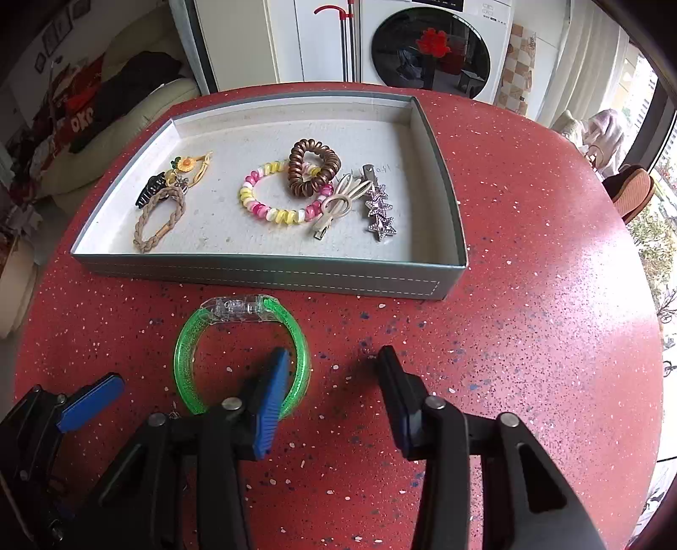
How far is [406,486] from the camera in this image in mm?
97

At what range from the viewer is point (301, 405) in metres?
0.120

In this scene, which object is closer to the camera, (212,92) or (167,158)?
(167,158)

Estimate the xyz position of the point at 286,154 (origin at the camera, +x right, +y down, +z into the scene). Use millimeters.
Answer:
(-40, -119, 206)

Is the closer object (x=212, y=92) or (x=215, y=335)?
(x=215, y=335)

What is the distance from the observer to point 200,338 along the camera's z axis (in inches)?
5.44

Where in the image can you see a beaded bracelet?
(275,199)

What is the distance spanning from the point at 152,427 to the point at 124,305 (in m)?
0.140

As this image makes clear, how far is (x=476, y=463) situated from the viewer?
9.8 centimetres

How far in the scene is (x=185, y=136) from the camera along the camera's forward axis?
0.253 meters

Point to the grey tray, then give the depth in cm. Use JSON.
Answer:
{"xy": [271, 271], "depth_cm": 12.8}

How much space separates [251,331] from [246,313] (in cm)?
1.3

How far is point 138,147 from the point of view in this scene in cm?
28.3

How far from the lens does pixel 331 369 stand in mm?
128

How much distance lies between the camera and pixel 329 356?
131 millimetres

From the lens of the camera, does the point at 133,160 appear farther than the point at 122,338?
Yes

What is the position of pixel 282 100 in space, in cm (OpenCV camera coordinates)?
(-5.2, -20.1, 22.1)

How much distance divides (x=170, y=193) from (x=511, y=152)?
35.7cm

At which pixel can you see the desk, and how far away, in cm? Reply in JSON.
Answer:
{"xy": [529, 296], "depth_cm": 13.8}

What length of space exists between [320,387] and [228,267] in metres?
0.077

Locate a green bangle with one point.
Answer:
[241,360]
